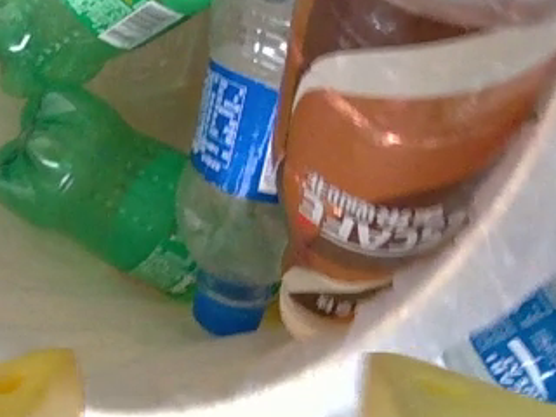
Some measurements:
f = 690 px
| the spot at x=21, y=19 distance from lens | 26.0 cm |
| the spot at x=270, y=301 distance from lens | 27.8 cm |
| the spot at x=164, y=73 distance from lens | 33.3 cm |
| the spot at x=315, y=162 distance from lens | 16.3 cm |
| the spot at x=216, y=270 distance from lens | 26.2 cm |
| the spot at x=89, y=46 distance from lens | 26.0 cm |
